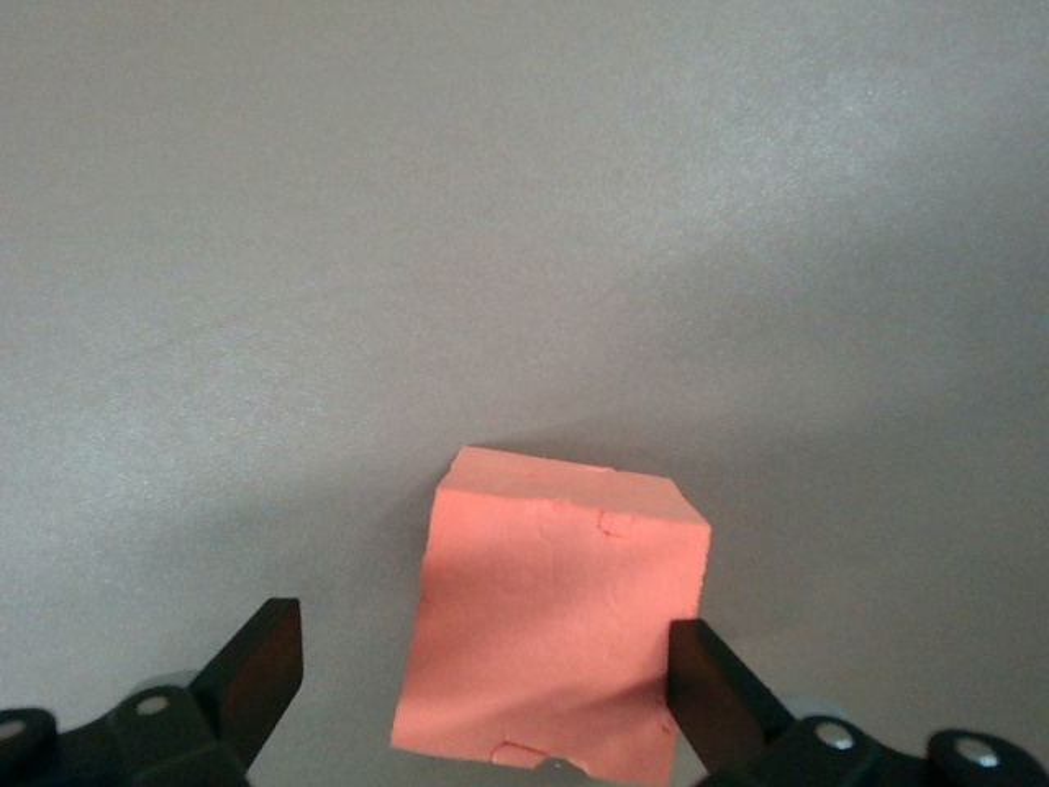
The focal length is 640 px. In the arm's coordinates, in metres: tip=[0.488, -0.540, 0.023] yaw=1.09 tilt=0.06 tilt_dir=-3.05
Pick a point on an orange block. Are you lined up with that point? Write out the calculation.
Orange block: pixel (556, 623)
Going straight down, the gripper lands at: (489, 640)
Gap right in the image ≈ 0.017 m
Gap up in the image ≈ 0.015 m
Image right, in the arm's axes = (cos(yaw), sin(yaw)) = (cos(1.09), sin(1.09)) = (0.462, 0.887)
Image up, in the arm's axes = (-sin(yaw), cos(yaw)) = (-0.887, 0.462)
Move = gap right × image right + gap up × image up = 0.017 × (0.462, 0.887) + 0.015 × (-0.887, 0.462) = (-0.005, 0.022) m
Goal = tip + move = (0.488, -0.540) + (-0.005, 0.022) = (0.483, -0.518) m
Distance to move = √((-0.005)² + 0.022²) = 0.023 m
Lined up (within 0.02 m)? 0.023 ≥ 0.02, so no
